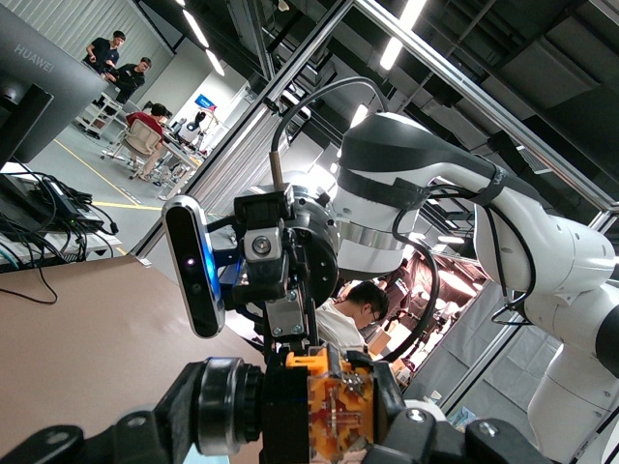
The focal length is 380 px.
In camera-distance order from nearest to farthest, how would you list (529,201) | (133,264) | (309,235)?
(309,235) → (529,201) → (133,264)

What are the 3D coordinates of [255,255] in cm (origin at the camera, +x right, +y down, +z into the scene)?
(-3.1, 1.1, 20.6)

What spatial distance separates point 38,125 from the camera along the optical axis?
884 mm

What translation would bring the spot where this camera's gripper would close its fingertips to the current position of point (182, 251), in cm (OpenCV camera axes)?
(-6.2, -5.4, 4.2)

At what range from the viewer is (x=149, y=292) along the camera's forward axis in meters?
1.145

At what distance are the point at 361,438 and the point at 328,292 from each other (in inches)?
5.18

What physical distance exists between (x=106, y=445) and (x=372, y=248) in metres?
0.325

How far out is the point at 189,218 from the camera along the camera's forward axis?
20.2 cm

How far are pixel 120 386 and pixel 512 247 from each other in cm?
71.6

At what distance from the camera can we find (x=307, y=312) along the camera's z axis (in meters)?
0.240

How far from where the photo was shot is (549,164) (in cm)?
115.7

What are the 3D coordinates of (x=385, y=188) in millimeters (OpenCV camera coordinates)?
(73, -49, 378)

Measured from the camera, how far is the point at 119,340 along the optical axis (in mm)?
831

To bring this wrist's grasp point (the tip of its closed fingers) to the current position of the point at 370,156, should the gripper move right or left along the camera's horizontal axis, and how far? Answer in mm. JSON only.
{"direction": "right", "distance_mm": 68}

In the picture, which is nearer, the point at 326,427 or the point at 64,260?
the point at 326,427

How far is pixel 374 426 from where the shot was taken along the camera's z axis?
13.4 cm

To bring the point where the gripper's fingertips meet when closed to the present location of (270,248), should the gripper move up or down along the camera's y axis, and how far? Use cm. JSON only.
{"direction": "up", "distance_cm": 5.5}

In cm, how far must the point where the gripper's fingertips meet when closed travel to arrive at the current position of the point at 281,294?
4.8

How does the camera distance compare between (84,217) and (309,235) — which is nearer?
(309,235)

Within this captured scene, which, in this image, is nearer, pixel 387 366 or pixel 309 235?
pixel 387 366

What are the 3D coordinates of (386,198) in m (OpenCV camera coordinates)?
(0.075, -0.038, 0.383)

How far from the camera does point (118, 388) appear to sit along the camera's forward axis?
2.295 feet

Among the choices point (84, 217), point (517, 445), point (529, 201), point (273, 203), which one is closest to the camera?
point (517, 445)

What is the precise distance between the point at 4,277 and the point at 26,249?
0.146 meters

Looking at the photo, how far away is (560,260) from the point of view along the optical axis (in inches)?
18.07

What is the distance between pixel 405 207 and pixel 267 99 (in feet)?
3.360

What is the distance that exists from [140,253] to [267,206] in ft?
4.013
